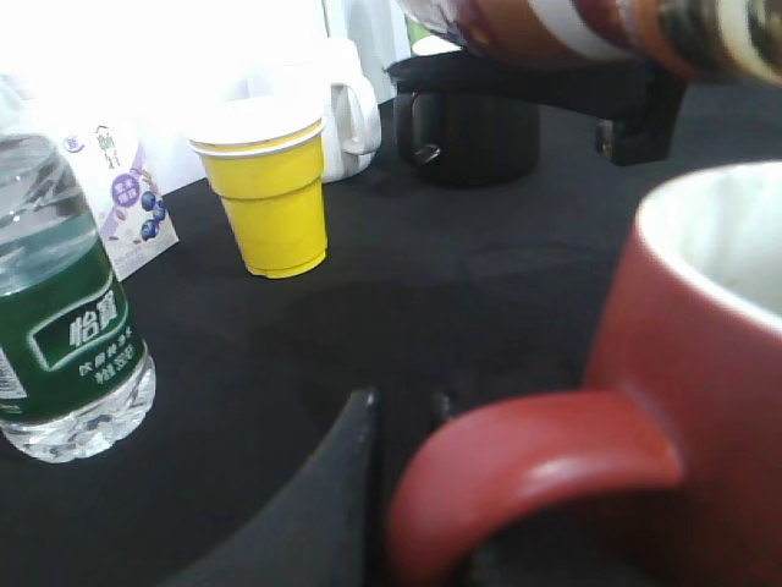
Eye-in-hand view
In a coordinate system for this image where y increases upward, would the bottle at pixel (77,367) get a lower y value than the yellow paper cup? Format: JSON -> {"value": "yes"}
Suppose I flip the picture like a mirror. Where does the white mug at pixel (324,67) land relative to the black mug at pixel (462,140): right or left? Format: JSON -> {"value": "right"}
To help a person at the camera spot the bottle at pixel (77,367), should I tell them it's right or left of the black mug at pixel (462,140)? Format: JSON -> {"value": "left"}
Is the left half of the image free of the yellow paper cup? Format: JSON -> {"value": "no"}
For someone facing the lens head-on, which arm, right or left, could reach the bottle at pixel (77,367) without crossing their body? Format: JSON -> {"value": "right"}
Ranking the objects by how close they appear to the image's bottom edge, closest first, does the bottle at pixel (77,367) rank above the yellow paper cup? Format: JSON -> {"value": "yes"}
